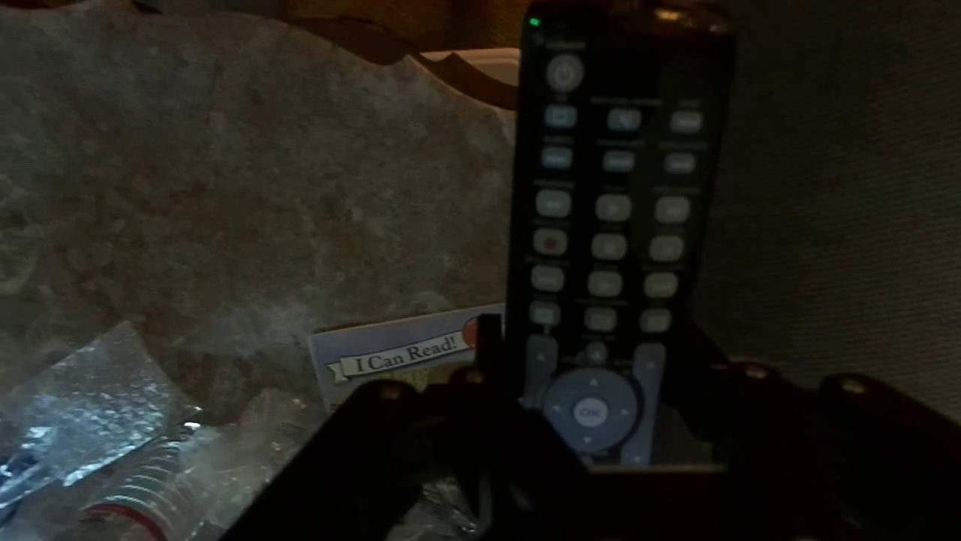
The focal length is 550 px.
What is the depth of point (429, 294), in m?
0.378
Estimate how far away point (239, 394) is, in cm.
40.2
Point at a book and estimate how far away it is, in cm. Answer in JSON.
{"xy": [411, 350], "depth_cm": 38.6}
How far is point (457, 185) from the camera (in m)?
0.358
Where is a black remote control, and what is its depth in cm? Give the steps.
Position in the image: (625, 72)
Edge pixels: (511, 223), (701, 237)
Size in pixels = √((701 - 511)² + (237 - 223)²) = 191 px
True size ≈ 4.7 cm
Distance from the camera = focal length × true size / size in pixels = 550 × 4.7 / 191 = 13.5 cm
